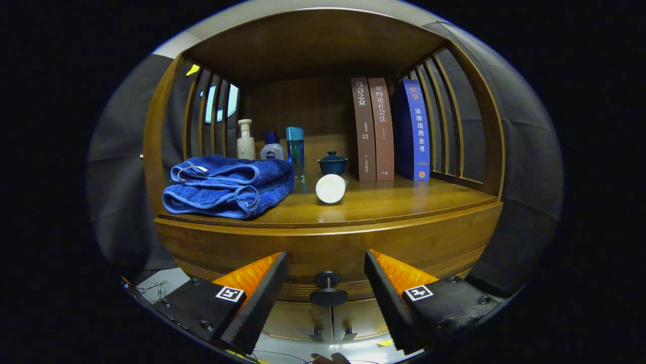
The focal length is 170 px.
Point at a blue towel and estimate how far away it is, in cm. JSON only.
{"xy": [229, 187], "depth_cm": 16.6}
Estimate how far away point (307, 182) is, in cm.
35.8
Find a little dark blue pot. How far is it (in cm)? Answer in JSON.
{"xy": [333, 163], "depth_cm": 36.5}
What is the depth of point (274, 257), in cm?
12.2
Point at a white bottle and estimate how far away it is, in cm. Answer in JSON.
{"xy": [245, 140], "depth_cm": 34.6}
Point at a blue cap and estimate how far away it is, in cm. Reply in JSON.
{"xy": [294, 132], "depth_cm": 34.3}
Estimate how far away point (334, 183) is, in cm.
19.6
